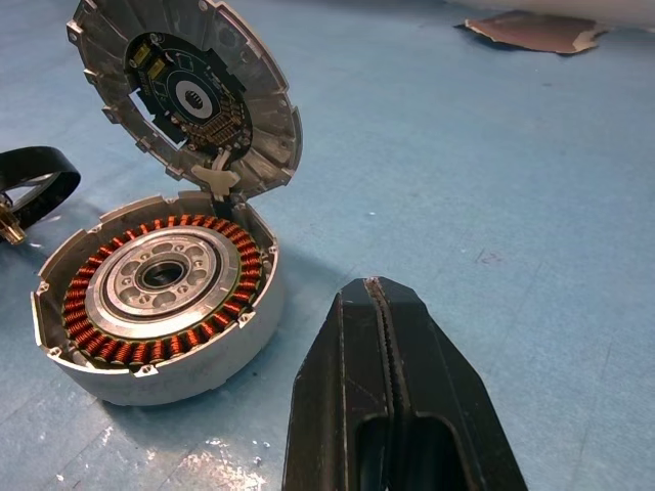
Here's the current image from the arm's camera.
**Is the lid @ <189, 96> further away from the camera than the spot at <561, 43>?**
No

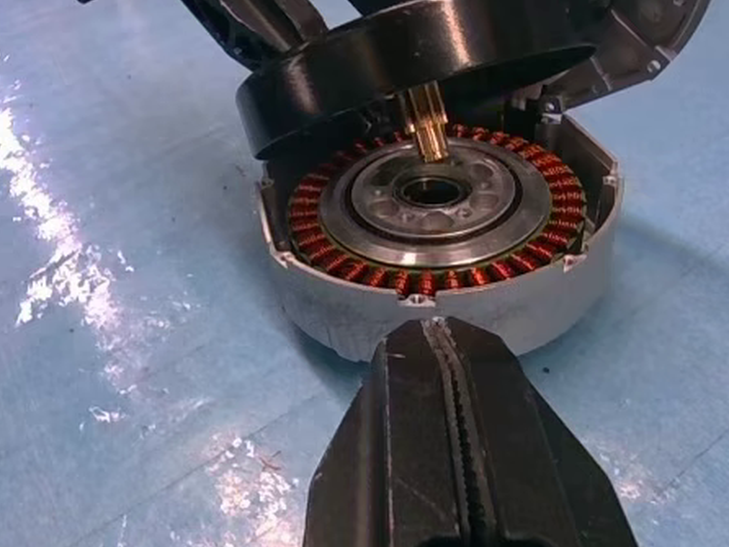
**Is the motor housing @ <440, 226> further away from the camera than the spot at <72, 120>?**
No

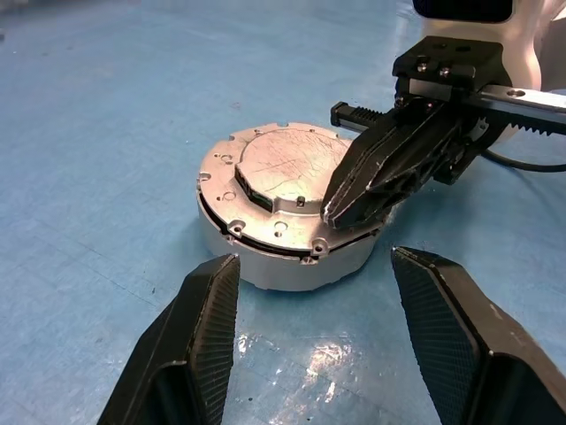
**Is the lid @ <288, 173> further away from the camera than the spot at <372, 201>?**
Yes

